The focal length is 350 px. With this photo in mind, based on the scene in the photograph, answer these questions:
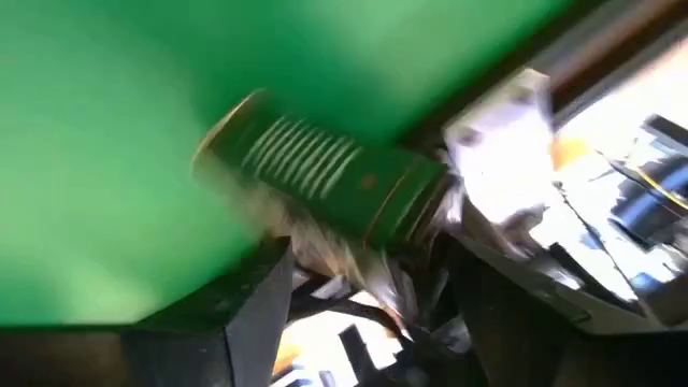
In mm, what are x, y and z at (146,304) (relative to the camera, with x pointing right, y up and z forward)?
(-119, -67, 211)

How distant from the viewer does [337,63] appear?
148 millimetres

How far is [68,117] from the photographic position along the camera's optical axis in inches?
4.86

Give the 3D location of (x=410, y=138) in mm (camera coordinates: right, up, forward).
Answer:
(37, 31, 194)

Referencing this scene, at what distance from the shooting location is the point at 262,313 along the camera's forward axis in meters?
0.08

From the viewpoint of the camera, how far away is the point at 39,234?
152 mm

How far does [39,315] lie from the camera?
0.18m

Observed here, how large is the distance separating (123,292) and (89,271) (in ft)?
0.09

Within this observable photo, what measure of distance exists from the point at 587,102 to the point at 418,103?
0.381 ft

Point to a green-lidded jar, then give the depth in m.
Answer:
(321,176), 0.113 m

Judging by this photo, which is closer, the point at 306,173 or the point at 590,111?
the point at 306,173

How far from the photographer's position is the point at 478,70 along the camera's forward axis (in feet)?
0.59

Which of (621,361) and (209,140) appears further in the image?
(209,140)

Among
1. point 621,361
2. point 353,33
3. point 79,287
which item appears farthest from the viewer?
point 79,287

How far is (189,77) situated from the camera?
0.426 ft

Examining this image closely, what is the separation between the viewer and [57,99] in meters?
0.12

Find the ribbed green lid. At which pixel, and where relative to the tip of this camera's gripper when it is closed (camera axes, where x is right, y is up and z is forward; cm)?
(290, 161), offset (-2.8, 3.0, 1.1)

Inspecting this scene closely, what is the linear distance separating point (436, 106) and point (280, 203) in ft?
0.36

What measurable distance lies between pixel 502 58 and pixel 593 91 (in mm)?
76
